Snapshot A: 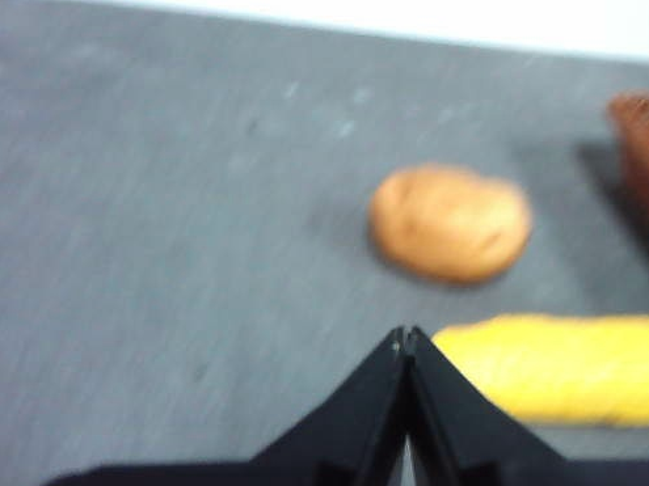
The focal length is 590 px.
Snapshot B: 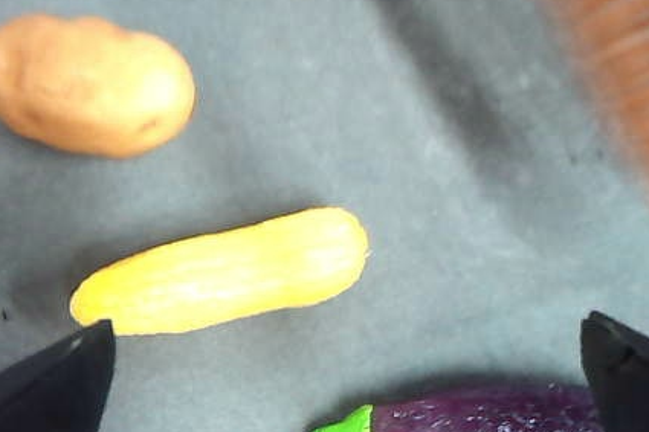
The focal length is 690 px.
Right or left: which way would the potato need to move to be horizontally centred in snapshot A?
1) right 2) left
2) left
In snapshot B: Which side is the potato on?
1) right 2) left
2) left
